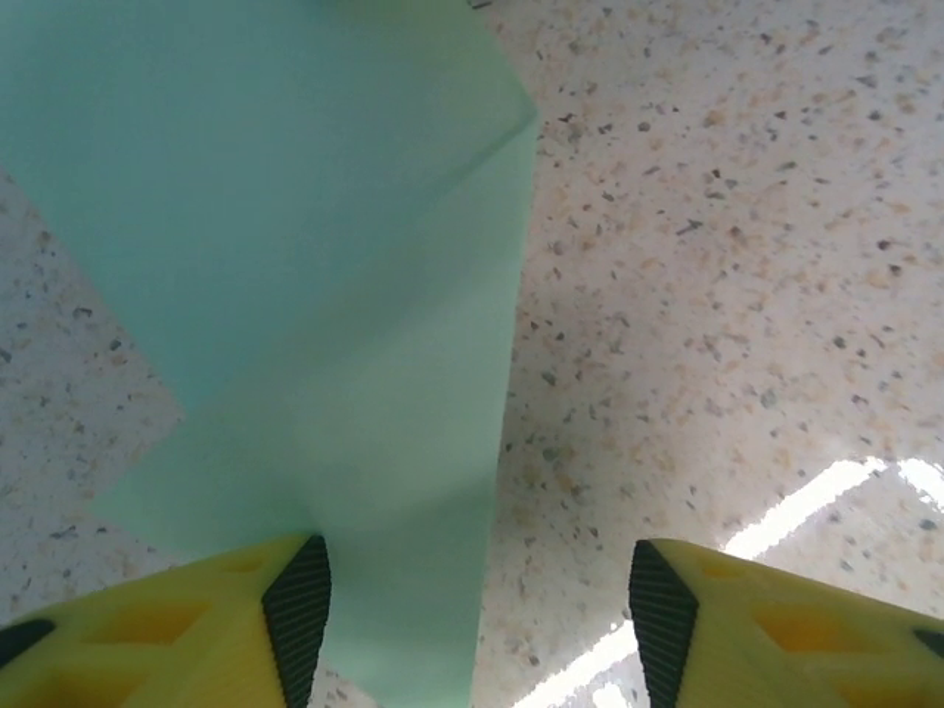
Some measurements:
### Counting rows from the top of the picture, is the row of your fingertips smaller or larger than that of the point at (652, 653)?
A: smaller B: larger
A

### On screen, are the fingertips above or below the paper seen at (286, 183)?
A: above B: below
B

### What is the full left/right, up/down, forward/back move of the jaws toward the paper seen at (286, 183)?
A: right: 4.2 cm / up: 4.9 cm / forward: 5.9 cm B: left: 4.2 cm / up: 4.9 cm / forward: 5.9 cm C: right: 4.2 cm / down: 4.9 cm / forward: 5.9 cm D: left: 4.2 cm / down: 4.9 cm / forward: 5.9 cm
B

